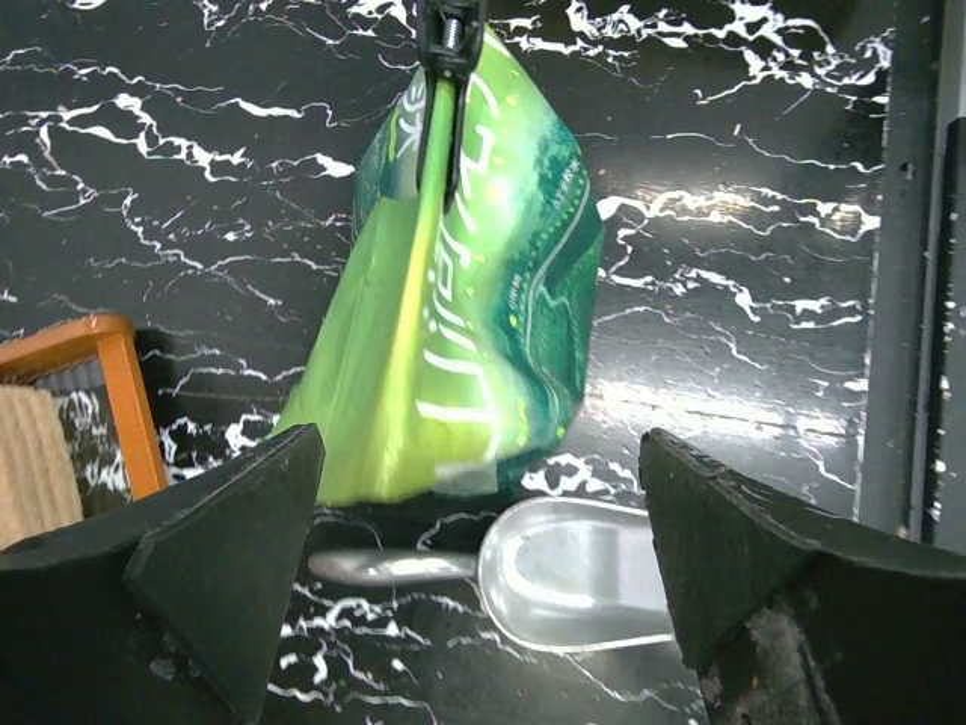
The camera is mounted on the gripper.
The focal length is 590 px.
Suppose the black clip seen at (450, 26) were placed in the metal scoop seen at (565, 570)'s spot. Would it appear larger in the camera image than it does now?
No.
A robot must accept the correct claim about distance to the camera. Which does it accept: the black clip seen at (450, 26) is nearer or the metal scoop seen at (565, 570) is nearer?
The black clip is nearer.
